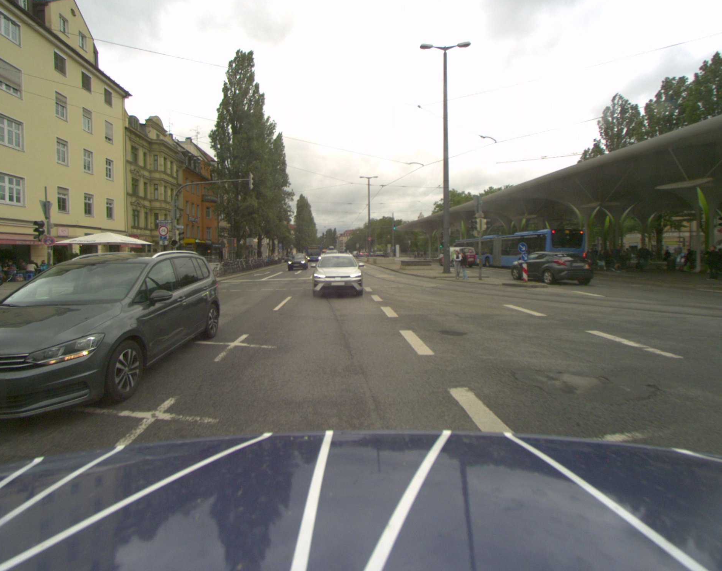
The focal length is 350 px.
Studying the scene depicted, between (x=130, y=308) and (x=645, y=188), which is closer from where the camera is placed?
(x=130, y=308)

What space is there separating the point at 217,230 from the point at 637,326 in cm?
5645

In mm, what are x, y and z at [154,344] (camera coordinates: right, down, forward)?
(-2629, 744, 4234)

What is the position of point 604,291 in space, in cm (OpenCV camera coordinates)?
(1018, 19, 1584)

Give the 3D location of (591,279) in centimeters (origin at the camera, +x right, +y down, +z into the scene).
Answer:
(918, -31, 1501)

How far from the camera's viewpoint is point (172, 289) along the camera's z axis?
4.91 metres

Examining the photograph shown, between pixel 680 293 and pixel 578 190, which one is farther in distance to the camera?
pixel 578 190

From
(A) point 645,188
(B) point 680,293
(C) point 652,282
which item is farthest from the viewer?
(A) point 645,188

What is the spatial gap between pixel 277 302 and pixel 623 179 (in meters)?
27.0

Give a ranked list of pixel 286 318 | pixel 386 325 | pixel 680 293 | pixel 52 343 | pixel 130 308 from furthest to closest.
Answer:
1. pixel 680 293
2. pixel 286 318
3. pixel 386 325
4. pixel 130 308
5. pixel 52 343

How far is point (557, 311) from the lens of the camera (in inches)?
417

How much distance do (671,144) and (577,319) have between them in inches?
493

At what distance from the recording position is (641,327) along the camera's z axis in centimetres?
860

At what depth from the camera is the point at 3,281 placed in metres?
18.7

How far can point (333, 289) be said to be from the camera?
12.3 m

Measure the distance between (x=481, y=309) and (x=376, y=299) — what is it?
3.63 meters

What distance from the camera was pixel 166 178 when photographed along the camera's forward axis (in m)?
37.6

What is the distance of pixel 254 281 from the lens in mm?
21572

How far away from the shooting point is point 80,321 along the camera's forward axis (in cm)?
355

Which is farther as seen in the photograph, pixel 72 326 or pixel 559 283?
pixel 559 283

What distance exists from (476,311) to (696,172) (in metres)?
23.3

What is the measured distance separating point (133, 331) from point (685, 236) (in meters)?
94.0

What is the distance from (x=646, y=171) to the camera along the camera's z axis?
24.6m
